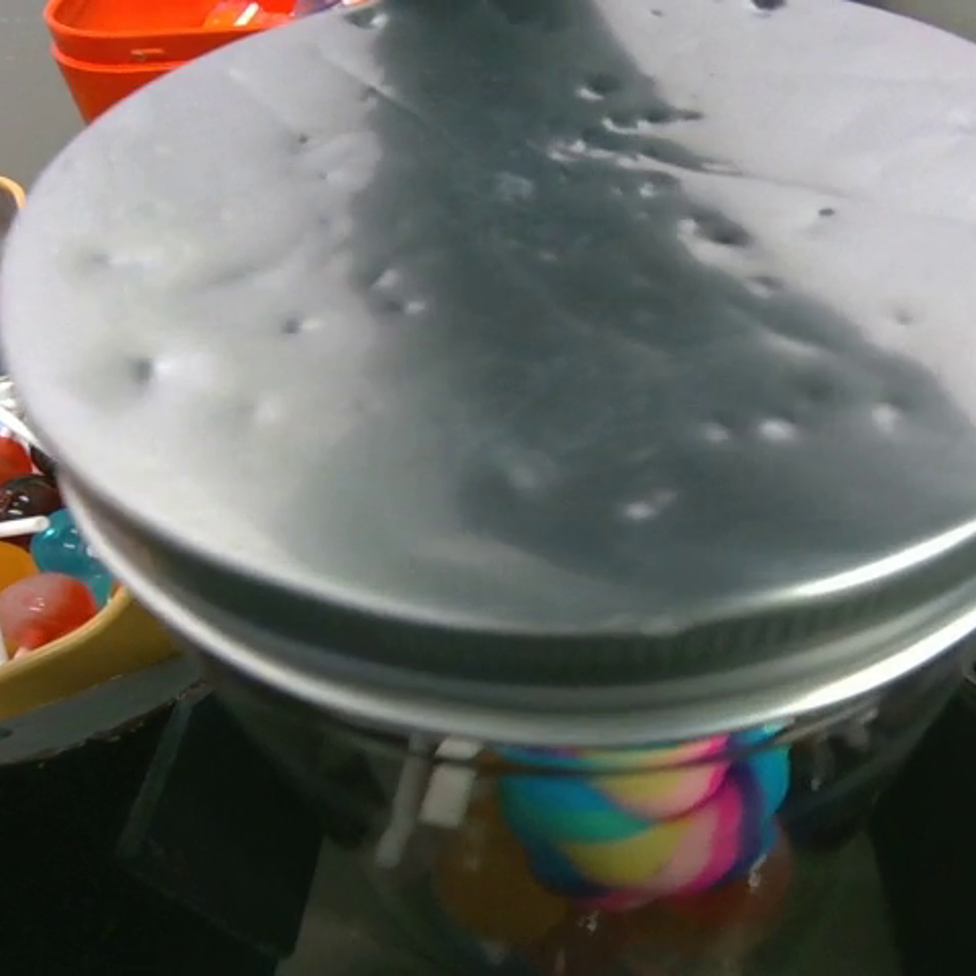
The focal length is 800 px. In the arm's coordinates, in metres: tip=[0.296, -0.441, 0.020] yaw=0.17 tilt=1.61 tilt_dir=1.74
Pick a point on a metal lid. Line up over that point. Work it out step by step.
Metal lid: at (523, 371)
Where the gripper would land: (595, 591)
Offset right in the image ~ -0.003 m
Offset up in the image ~ -0.048 m (measured parallel to the ground, though from here the point appears above the landing spot)
Image right, in the arm's axes = (cos(yaw), sin(yaw)) = (cos(0.17), sin(0.17)) = (0.986, 0.169)
Image up, in the arm's axes = (-sin(yaw), cos(yaw)) = (-0.169, 0.986)
Move = offset right * image right + offset up * image up = -0.003 * (0.986, 0.169) + (-0.048) * (-0.169, 0.986) = (0.005, -0.048) m
Target = tip + move = (0.296, -0.441) + (0.005, -0.048) = (0.301, -0.489) m
Length of the move = sqrt(0.005**2 + (-0.048)**2) = 0.048 m
Lined up before moving (within 0.02 m)? 0.048 >= 0.02, so no
